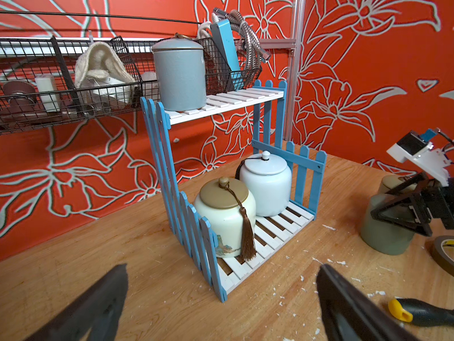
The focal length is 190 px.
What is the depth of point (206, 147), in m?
0.717
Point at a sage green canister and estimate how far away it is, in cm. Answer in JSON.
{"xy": [387, 233], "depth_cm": 37.0}
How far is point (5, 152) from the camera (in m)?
0.392
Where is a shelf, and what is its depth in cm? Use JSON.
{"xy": [239, 99], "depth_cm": 37.4}
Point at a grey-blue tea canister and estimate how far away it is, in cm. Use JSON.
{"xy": [181, 79], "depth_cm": 28.1}
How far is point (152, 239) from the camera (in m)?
0.445
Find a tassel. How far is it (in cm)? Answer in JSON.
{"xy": [248, 240], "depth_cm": 34.5}
